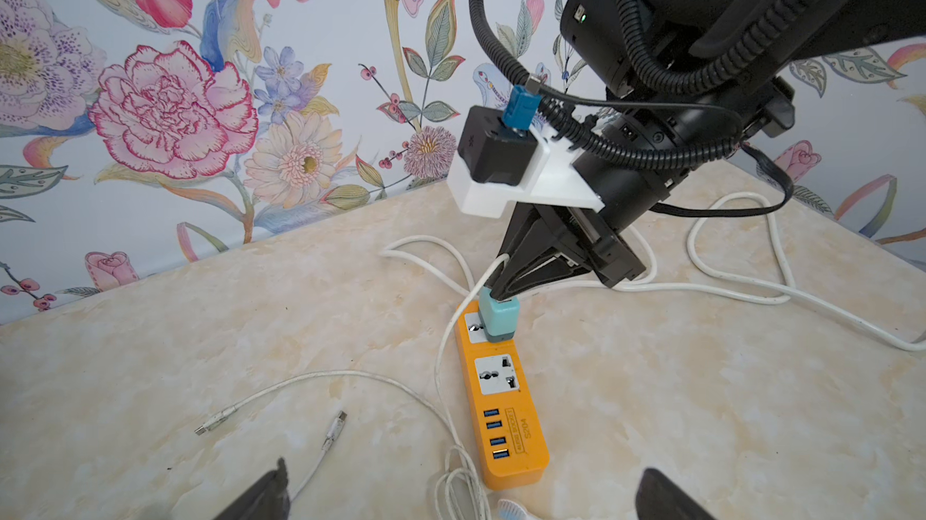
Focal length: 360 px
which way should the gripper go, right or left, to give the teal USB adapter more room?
Left.
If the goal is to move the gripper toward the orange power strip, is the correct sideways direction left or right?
Right.
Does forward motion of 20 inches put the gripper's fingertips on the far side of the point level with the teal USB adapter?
Yes.
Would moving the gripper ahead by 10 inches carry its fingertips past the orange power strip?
Yes.
